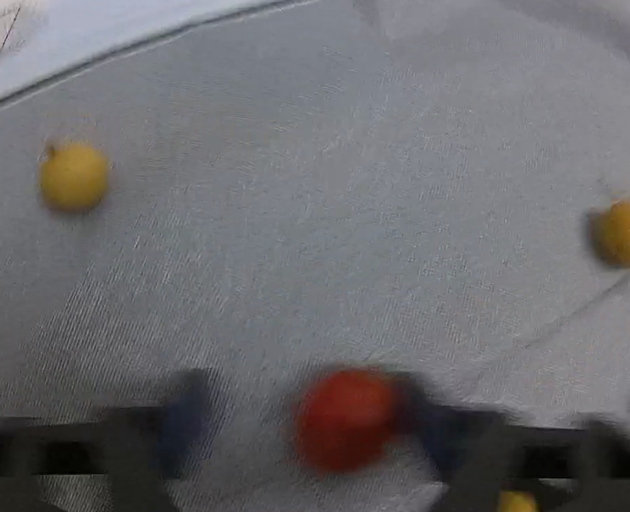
### depth of the spot at (x=387, y=67)
a. 11.5 cm b. 21.3 cm
b

### depth of the spot at (x=262, y=55)
a. 21.4 cm b. 13.5 cm
a

### Given the spot at (x=448, y=5) and the spot at (x=366, y=266), return the one closer to the camera.
a. the spot at (x=366, y=266) b. the spot at (x=448, y=5)
a

### depth check: the spot at (x=502, y=228) vs the spot at (x=240, y=440), which is farther
a. the spot at (x=502, y=228) b. the spot at (x=240, y=440)
a

### Depth of the spot at (x=524, y=385) from the viewer?
a. 32.9 cm b. 16.0 cm c. 7.7 cm d. 67.9 cm
b

